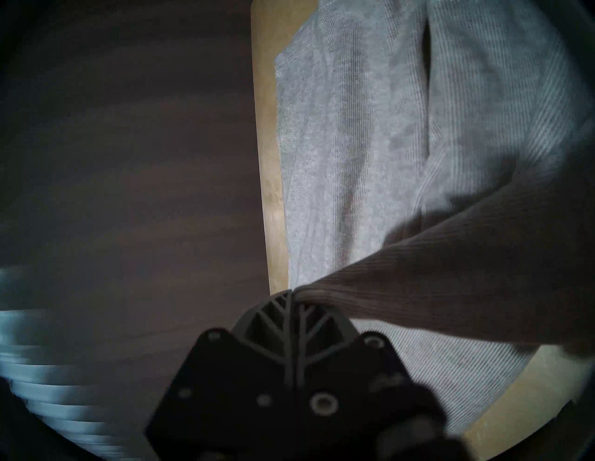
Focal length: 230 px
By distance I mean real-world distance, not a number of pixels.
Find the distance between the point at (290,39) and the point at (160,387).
That's roughly 166 centimeters.
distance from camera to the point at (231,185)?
It's about 91 centimeters away.
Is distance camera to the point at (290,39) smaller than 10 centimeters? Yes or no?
no
